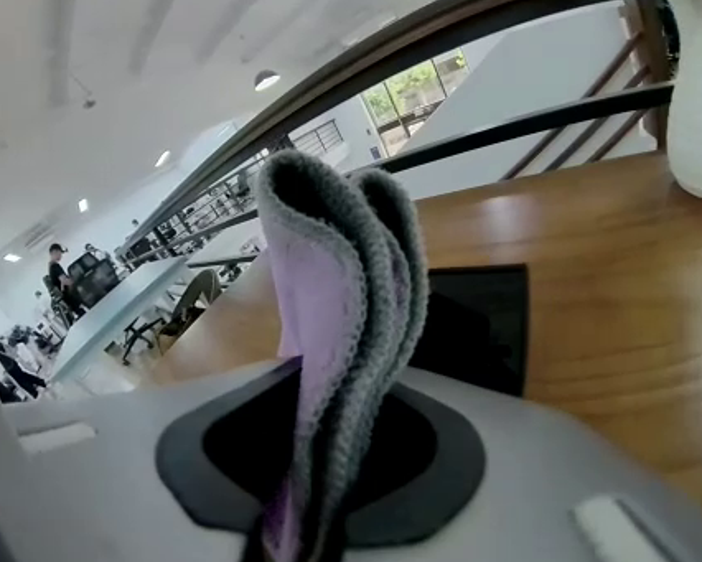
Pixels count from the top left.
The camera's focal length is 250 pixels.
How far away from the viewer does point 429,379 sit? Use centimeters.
Approximately 8.9 cm.

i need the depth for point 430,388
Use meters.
Point 430,388 sits about 0.082 m away.

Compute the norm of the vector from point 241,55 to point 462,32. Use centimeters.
approx 581.7 cm

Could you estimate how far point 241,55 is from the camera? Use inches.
That's 139.6 in.

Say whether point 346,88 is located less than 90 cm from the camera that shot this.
Yes

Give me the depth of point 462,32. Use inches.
Its depth is about 10.9 in.

